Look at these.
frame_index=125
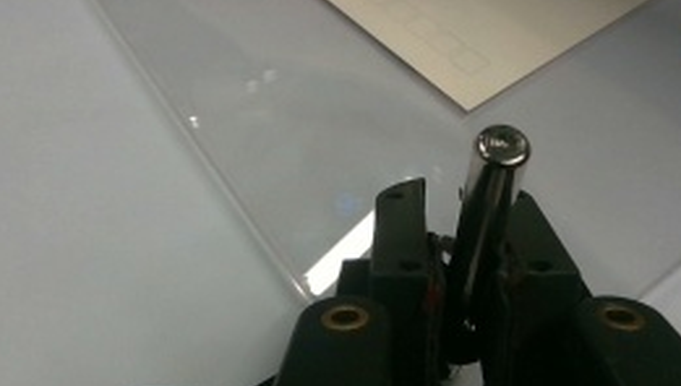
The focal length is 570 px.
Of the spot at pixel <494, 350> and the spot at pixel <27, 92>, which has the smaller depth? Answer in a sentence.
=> Of the spot at pixel <494, 350> and the spot at pixel <27, 92>, nearest the camera position is the spot at pixel <494, 350>.
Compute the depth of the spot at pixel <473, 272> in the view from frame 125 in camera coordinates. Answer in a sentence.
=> The distance from the camera to the spot at pixel <473, 272> in the view from frame 125 is 8.6 cm.
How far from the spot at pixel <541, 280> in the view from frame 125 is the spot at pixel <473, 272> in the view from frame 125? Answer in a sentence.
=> The distance of the spot at pixel <473, 272> in the view from frame 125 from the spot at pixel <541, 280> in the view from frame 125 is about 1.3 cm.
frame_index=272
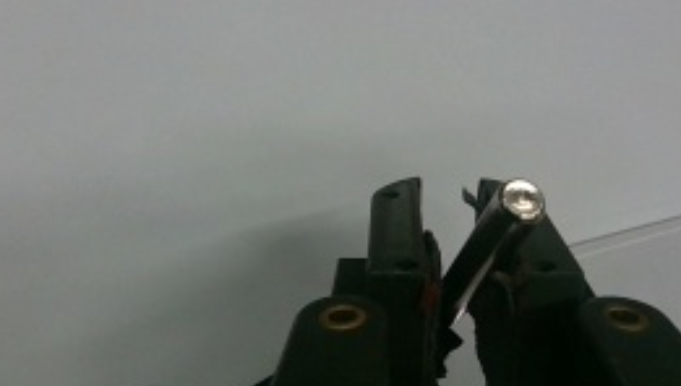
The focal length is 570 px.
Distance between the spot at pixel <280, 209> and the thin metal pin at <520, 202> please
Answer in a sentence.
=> The thin metal pin at <520, 202> lies at a distance from the spot at pixel <280, 209> of about 7.2 cm.
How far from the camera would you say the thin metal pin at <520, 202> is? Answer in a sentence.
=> The thin metal pin at <520, 202> appears at a camera distance of 7.8 cm.
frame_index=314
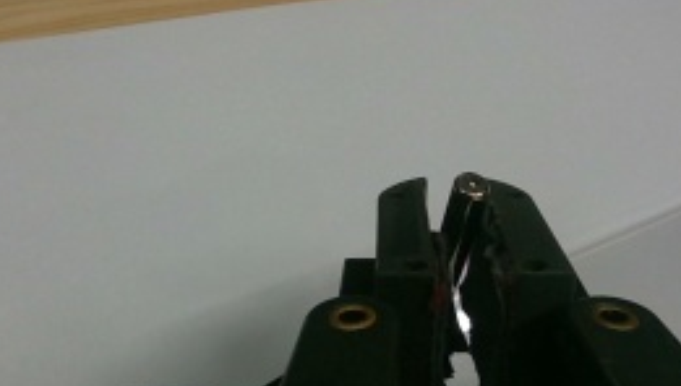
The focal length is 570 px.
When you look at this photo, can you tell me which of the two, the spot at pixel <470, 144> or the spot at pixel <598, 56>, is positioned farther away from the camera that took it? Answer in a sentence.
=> Between the spot at pixel <598, 56> and the spot at pixel <470, 144>, the one that lies farther from the camera is the spot at pixel <598, 56>.
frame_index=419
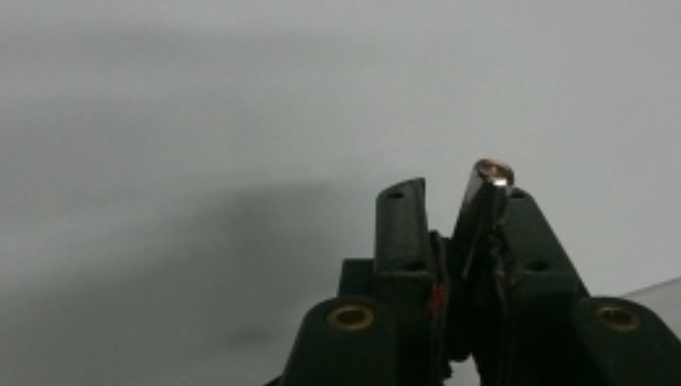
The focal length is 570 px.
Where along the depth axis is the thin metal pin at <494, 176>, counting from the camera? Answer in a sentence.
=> The camera is separated from the thin metal pin at <494, 176> by 8.6 cm.
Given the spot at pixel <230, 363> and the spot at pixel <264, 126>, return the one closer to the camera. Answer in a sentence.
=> Of the spot at pixel <230, 363> and the spot at pixel <264, 126>, the shallower in depth is the spot at pixel <230, 363>.
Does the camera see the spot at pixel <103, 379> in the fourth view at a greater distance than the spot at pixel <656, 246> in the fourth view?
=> no
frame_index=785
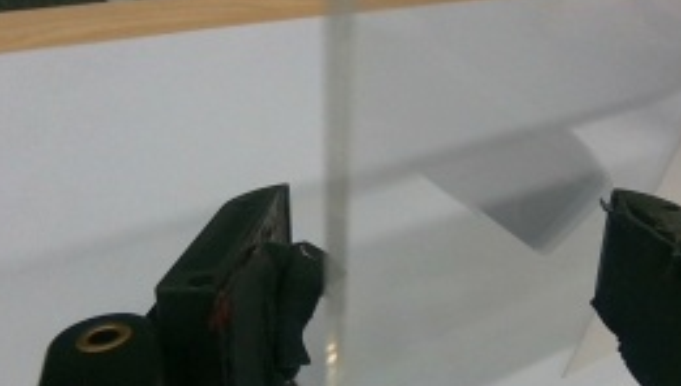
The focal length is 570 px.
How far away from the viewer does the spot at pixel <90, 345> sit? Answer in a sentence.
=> In this image, the depth of the spot at pixel <90, 345> is roughly 6.9 cm.
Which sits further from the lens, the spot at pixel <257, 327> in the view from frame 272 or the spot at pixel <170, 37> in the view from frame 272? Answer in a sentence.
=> Of the spot at pixel <170, 37> in the view from frame 272 and the spot at pixel <257, 327> in the view from frame 272, the one with the larger depth is the spot at pixel <170, 37> in the view from frame 272.
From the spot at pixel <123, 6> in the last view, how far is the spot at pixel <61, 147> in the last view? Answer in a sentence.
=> The direct distance between the spot at pixel <123, 6> in the last view and the spot at pixel <61, 147> in the last view works out to 16.3 cm.
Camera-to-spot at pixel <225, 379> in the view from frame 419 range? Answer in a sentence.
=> By my estimate, the spot at pixel <225, 379> in the view from frame 419 is 11.4 cm from the camera.
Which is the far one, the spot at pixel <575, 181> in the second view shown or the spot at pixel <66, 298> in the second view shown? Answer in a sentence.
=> Comparing the spot at pixel <575, 181> in the second view shown with the spot at pixel <66, 298> in the second view shown, the object at greater depth is the spot at pixel <575, 181> in the second view shown.
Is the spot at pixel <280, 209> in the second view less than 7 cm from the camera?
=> no
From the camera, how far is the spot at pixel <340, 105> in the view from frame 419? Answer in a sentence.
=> In camera coordinates, the spot at pixel <340, 105> in the view from frame 419 has a depth of 15.0 cm.
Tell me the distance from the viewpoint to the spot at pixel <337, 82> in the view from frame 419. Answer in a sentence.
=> Relative to the camera, the spot at pixel <337, 82> in the view from frame 419 sits at a depth of 15.3 cm.
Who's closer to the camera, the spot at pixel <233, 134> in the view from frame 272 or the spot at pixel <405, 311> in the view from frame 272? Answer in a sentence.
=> Between the spot at pixel <233, 134> in the view from frame 272 and the spot at pixel <405, 311> in the view from frame 272, the one closer to the camera is the spot at pixel <405, 311> in the view from frame 272.
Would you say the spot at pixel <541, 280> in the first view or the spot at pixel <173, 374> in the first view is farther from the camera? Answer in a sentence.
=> Of the spot at pixel <541, 280> in the first view and the spot at pixel <173, 374> in the first view, the camera is farther from the spot at pixel <173, 374> in the first view.
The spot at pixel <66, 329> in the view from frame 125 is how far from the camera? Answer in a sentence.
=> Seen from the camera, the spot at pixel <66, 329> in the view from frame 125 lies at a depth of 12.4 cm.
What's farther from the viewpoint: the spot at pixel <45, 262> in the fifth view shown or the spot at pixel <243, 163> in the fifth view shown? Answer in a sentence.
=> Seen from the camera, of the spot at pixel <45, 262> in the fifth view shown and the spot at pixel <243, 163> in the fifth view shown the further one is the spot at pixel <243, 163> in the fifth view shown.
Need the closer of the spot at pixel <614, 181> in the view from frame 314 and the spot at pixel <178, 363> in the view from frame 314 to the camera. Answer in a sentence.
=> Between the spot at pixel <178, 363> in the view from frame 314 and the spot at pixel <614, 181> in the view from frame 314, the nearer to the camera turns out to be the spot at pixel <178, 363> in the view from frame 314.
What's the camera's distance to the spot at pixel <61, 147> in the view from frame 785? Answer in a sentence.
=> The estimated depth of the spot at pixel <61, 147> in the view from frame 785 from the camera is 27.1 cm.
